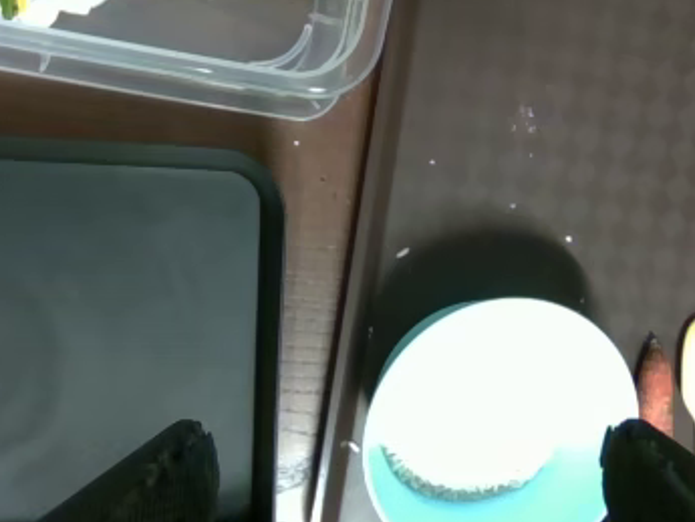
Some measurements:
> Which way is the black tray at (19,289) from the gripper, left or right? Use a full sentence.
Horizontally, the black tray at (19,289) is offset from the gripper to the left.
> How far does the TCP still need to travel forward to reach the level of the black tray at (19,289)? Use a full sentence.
Looking down the gripper's axis, the fingertips are behind the black tray at (19,289) by 15.9 centimeters.
